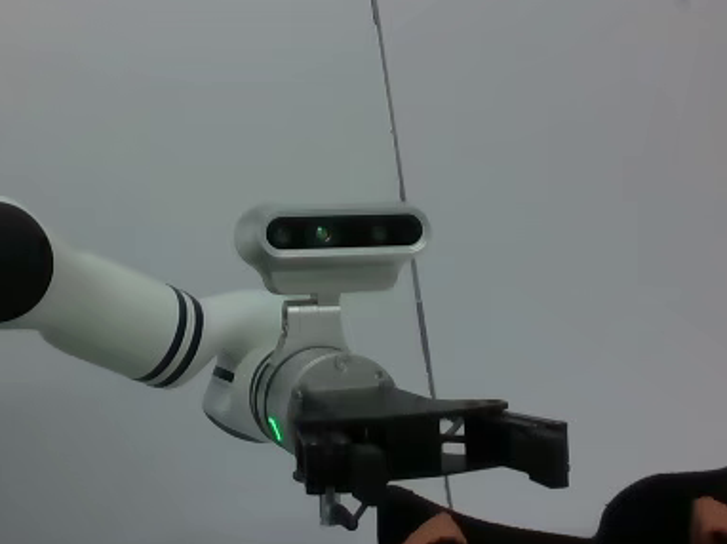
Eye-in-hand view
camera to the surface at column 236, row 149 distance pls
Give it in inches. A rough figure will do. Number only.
35
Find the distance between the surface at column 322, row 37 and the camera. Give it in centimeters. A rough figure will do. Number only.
90
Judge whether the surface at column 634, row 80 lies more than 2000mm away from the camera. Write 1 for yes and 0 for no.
0
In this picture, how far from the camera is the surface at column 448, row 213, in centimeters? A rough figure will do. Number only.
92
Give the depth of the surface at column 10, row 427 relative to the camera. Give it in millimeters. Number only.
897
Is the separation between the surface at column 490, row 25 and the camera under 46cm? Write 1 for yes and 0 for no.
0
